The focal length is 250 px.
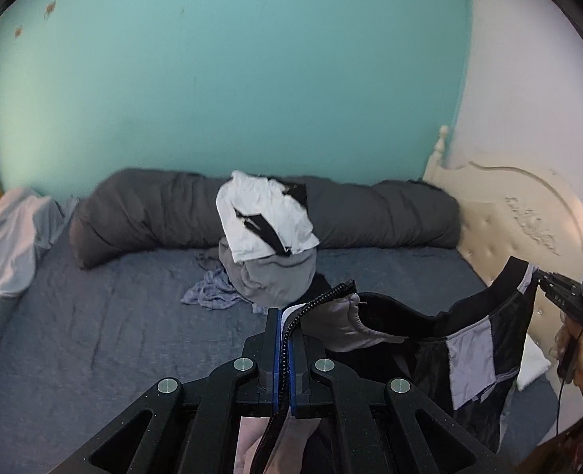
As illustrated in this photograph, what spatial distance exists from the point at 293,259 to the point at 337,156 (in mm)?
569

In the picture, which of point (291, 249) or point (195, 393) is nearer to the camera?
point (195, 393)

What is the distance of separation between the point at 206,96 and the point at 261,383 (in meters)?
0.964

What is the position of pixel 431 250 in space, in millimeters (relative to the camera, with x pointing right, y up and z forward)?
(700, -60, 1077)

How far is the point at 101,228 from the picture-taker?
594mm

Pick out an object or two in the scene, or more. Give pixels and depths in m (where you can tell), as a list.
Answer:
- cream headboard (520, 221)
- rolled dark grey duvet (142, 214): 0.692 m
- black garment (400, 317)
- pale sheet (3, 241)

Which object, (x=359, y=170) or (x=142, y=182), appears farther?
(x=359, y=170)

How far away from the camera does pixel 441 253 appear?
1062 mm

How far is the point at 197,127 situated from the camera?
83.0 cm

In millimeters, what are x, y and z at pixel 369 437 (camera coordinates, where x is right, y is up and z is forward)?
(21, -51, 45)

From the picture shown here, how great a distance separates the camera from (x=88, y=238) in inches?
22.10

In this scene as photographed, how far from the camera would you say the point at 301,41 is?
0.738 metres

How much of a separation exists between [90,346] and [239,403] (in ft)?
2.294

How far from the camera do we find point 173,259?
0.777m

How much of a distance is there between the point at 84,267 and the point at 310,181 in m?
0.979

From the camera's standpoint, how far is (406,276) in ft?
2.998

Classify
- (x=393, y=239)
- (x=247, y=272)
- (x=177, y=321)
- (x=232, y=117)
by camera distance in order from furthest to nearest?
(x=393, y=239)
(x=232, y=117)
(x=247, y=272)
(x=177, y=321)

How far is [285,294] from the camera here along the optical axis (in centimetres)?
71.7
